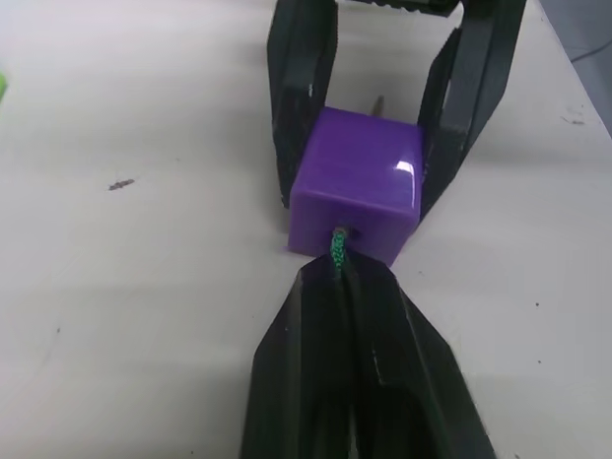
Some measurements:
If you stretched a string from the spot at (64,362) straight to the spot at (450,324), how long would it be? 3.9 inches
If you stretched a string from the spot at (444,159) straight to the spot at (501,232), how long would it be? 1.4 inches
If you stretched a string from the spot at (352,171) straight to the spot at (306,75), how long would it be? 1.1 inches
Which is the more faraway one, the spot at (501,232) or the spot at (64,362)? the spot at (501,232)
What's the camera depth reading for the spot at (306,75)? 3.8 inches
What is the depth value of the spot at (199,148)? 5.0 inches
